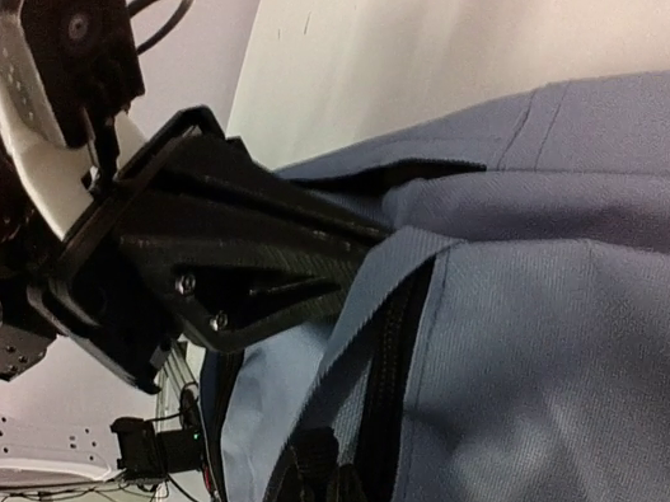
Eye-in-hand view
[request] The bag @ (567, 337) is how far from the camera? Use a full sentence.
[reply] The bag @ (567, 337) lies at roughly 10.1 centimeters from the camera.
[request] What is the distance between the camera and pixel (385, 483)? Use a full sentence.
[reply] Pixel (385, 483) is at a depth of 11.1 centimeters.
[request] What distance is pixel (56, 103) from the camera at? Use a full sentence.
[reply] Pixel (56, 103) sits 9.4 centimeters from the camera.
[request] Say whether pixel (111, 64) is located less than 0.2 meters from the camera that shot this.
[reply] yes
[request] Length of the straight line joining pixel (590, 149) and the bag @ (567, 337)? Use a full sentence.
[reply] The segment joining pixel (590, 149) and the bag @ (567, 337) has a length of 6.1 centimeters.
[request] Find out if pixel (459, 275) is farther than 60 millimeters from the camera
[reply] yes
